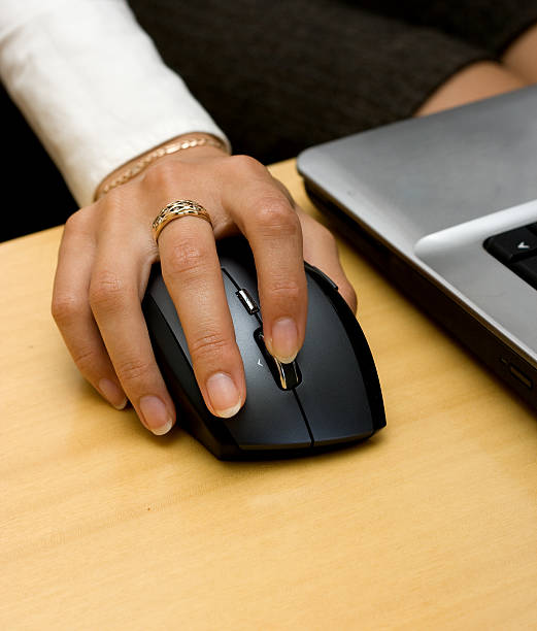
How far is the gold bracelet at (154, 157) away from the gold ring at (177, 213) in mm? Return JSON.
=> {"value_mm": 107}
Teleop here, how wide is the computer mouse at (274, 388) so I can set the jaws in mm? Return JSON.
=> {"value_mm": 88}
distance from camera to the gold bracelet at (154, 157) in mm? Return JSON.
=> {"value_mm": 470}
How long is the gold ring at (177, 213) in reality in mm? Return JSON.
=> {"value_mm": 19}
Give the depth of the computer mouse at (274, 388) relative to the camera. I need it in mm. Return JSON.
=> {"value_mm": 340}
